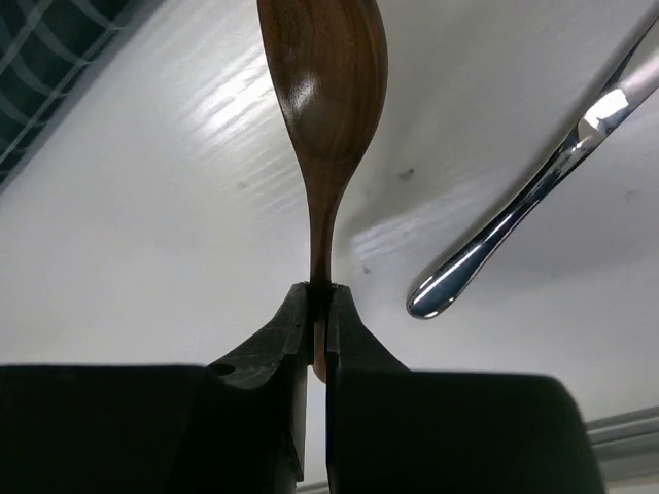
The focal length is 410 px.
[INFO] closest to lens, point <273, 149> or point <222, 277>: Point <273, 149>
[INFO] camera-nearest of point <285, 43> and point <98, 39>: Point <285, 43>
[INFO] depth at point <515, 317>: 6.8 in
